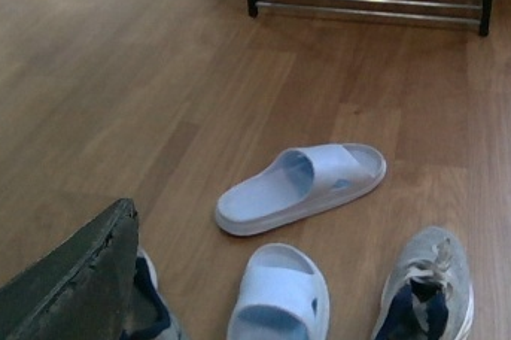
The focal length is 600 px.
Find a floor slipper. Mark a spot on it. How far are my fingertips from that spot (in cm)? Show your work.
Where the fingertips would meet: pixel (382, 219), depth ≈ 10.0 cm
Floor slipper: pixel (307, 182), depth ≈ 78.5 cm
Ahead = object depth − fingertip depth = 78.5 − 10.0 = 68.5 cm
Right of the fingertips ≈ -4.5 cm
Down from the fingertips ≈ 10.5 cm
Total distance = √(ahead² + right² + down²) = √(68.5² + (-4.5)² + 10.5²) = 69.4 cm
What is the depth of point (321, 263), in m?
0.721
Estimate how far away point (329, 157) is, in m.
0.799
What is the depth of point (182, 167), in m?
0.865
